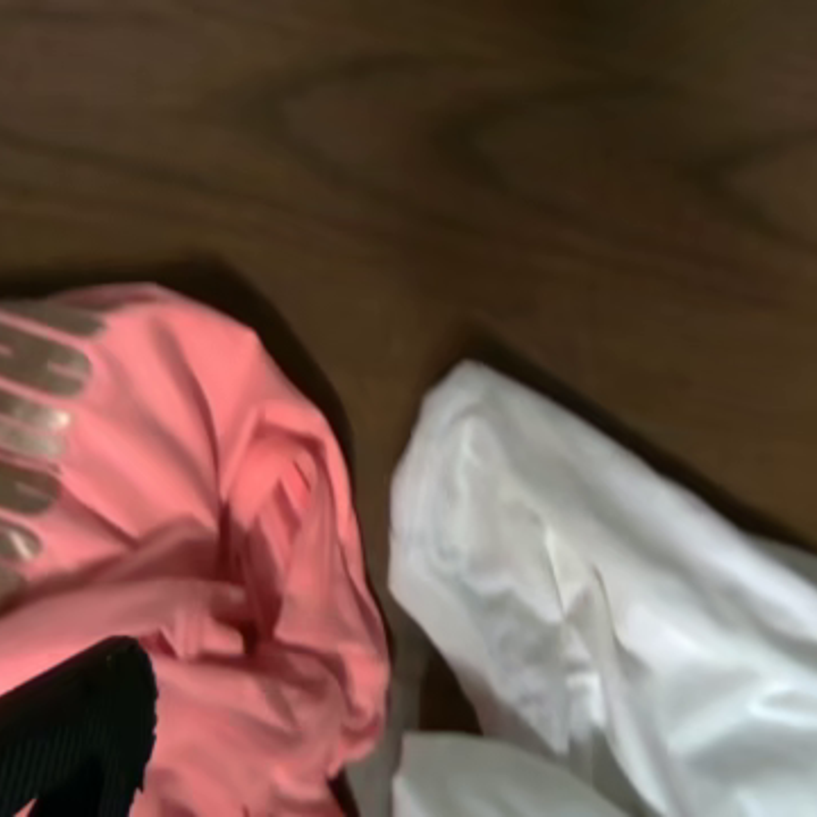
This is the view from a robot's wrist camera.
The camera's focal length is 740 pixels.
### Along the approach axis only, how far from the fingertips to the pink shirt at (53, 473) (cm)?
That'd be 15.2 cm.

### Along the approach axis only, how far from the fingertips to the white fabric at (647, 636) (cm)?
That'd be 15.0 cm.

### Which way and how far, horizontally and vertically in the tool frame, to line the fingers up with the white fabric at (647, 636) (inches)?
Shift 2.5 in to the right and 5.3 in down.

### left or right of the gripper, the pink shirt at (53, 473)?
Left for the pink shirt at (53, 473).

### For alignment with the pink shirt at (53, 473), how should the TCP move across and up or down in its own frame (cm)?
The in-plane displacement from the gripper axis to the pink shirt at (53, 473) amounts to 15.4 cm to the left and 6.2 cm down.

